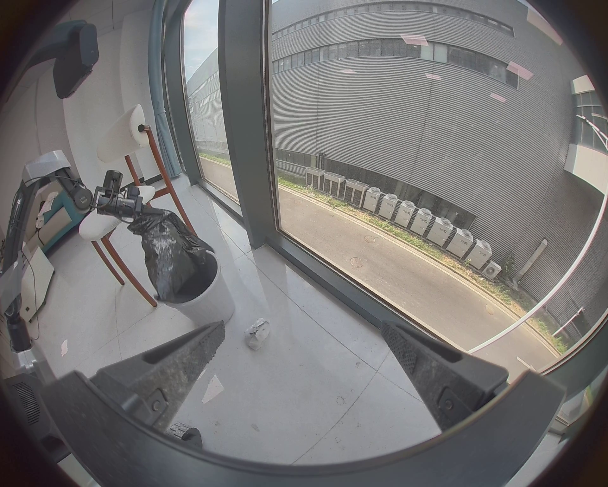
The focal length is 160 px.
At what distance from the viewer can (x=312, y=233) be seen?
74.8cm

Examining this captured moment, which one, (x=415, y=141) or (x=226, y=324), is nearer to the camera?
(x=415, y=141)

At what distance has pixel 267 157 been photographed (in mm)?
654

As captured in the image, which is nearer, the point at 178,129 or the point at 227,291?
the point at 227,291

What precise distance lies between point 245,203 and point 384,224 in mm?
570

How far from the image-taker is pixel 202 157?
1.43 metres

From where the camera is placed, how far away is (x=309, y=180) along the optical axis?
61.5 cm

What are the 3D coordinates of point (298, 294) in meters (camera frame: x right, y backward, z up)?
(-0.017, -0.682, -0.211)

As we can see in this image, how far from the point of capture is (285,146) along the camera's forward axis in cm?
60.0

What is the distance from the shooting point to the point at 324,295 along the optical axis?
0.67 metres

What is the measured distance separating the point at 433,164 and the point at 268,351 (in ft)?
2.46

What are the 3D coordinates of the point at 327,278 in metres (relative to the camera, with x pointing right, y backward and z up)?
(0.102, -0.669, -0.143)

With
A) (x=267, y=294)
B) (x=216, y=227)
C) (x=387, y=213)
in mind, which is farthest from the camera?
(x=216, y=227)

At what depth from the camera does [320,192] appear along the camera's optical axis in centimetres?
60.3

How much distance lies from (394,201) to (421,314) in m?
0.43

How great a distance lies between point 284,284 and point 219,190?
3.837 ft

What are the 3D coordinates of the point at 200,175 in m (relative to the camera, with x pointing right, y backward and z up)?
(-1.207, -1.655, 0.806)

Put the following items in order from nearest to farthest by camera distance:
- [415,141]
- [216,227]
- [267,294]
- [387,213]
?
1. [415,141]
2. [387,213]
3. [267,294]
4. [216,227]

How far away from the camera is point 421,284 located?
47.7 centimetres

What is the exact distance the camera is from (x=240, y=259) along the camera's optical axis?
831mm

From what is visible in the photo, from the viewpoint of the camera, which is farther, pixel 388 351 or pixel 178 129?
pixel 178 129

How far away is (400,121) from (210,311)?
2.522 ft

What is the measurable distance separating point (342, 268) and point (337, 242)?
0.12 metres
